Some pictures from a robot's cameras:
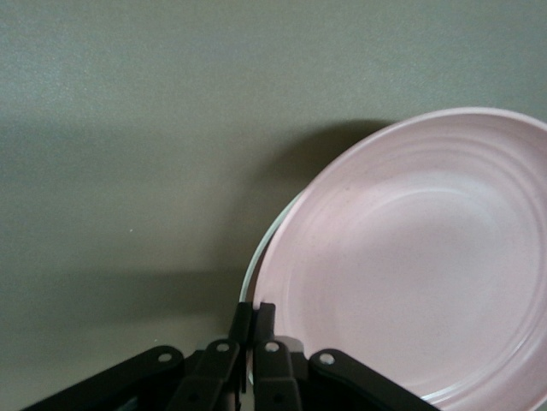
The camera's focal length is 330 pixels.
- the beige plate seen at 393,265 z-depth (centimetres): 19.5
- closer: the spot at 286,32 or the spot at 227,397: spot at 227,397
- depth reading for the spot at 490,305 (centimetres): 20.5
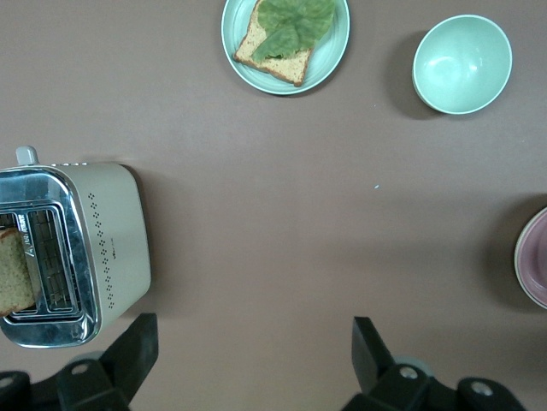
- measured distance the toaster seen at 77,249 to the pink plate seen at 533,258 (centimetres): 68.2
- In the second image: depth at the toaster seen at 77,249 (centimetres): 43.0
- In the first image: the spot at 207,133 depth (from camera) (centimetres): 17.3
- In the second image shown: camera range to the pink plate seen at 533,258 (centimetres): 52.8
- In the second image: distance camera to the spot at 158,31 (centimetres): 54.7
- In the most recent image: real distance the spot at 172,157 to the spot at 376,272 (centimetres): 40.8
